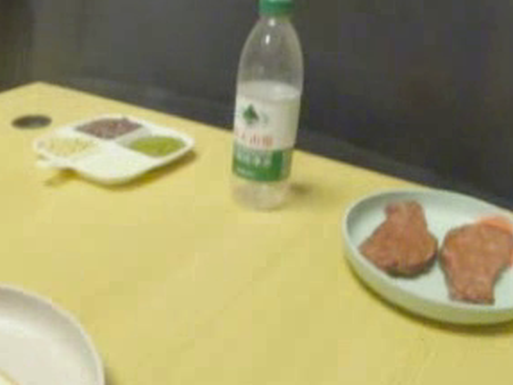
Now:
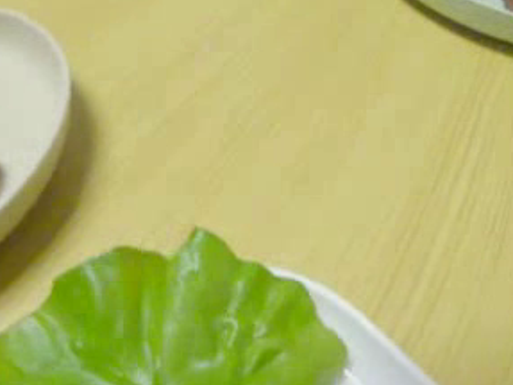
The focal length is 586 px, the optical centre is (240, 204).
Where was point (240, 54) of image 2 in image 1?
[228, 337]
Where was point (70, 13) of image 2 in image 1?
[91, 288]
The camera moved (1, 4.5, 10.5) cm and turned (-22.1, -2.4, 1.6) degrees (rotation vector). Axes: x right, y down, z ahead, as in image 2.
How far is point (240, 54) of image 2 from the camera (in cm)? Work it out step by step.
Same point in image 1: (228, 337)
Lens distortion: too large to triangulate
Depth ≈ 32.9 cm
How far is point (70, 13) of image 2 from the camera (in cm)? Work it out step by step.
Same point in image 1: (91, 288)
Lens distortion: too large to triangulate
Depth ≈ 35.7 cm
